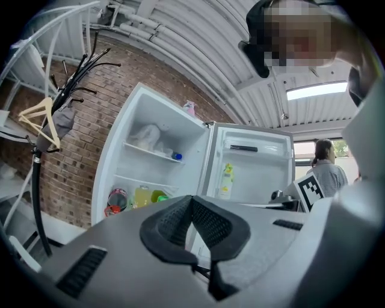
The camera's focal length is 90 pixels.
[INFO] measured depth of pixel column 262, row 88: 133.5cm
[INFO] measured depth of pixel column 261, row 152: 36.6cm
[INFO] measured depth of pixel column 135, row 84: 76.6cm
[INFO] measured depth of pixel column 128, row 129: 45.0cm
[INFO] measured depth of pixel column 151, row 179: 74.2cm
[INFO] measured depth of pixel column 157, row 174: 78.0cm
